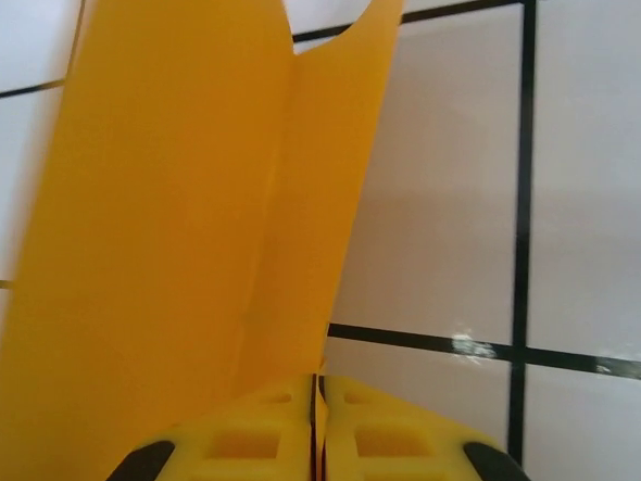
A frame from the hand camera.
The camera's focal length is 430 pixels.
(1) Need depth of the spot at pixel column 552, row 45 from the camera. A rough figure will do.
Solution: 12 centimetres
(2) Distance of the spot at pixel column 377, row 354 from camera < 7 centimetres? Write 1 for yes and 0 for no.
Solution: 0
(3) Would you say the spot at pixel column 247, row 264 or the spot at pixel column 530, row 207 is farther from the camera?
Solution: the spot at pixel column 247, row 264
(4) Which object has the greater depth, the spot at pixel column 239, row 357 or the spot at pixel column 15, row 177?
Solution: the spot at pixel column 15, row 177
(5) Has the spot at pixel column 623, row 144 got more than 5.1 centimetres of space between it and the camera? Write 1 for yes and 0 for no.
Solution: 1
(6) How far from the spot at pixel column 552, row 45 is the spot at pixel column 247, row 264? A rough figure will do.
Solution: 11 centimetres
